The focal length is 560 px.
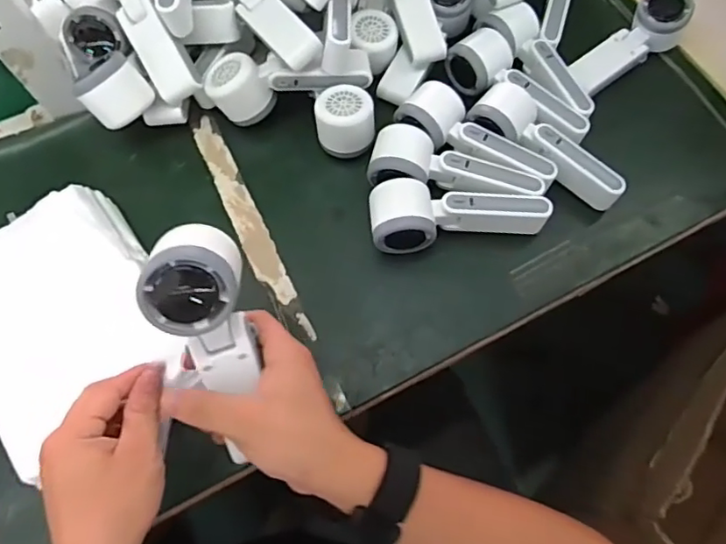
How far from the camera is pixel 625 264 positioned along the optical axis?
528mm

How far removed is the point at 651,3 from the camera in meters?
0.577

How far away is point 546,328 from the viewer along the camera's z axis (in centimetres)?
139.5

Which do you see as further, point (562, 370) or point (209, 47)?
point (562, 370)

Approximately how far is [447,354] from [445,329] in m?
0.022

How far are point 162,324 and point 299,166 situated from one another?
0.275 meters

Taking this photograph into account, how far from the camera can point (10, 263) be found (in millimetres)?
510

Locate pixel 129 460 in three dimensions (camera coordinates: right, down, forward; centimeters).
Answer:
(-14.1, 11.3, 36.8)

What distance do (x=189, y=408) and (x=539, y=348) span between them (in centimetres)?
114.9

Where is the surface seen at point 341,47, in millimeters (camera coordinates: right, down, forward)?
(-19, -214, 516)

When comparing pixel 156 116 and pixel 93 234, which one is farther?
pixel 156 116

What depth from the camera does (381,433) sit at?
2.338ft

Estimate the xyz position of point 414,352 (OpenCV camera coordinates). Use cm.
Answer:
(4.7, 6.9, 50.5)

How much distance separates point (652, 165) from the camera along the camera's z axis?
59.9cm

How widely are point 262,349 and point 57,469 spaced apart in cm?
13.3

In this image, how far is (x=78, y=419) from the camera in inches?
14.82

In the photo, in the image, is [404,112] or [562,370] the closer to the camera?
[404,112]

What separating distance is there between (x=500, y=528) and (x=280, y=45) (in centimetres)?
45.3

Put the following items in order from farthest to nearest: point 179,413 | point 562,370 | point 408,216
point 562,370 → point 408,216 → point 179,413

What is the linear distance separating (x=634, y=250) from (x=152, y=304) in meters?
0.431

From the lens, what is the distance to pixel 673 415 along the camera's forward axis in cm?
71.1

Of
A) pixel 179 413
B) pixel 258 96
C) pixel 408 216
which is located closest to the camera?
pixel 179 413

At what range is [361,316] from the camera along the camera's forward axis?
0.529 metres
